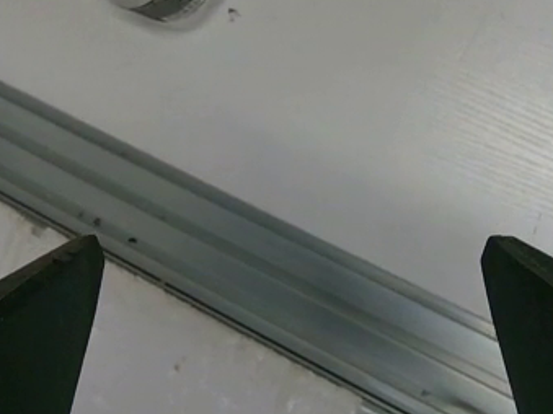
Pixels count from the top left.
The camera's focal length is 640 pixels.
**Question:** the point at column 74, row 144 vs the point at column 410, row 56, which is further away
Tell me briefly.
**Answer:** The point at column 74, row 144, by depth.

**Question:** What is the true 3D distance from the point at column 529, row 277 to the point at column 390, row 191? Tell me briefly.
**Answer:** Approximately 292 mm.

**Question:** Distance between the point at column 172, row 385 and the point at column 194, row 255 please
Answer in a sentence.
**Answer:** That's roughly 90 mm.

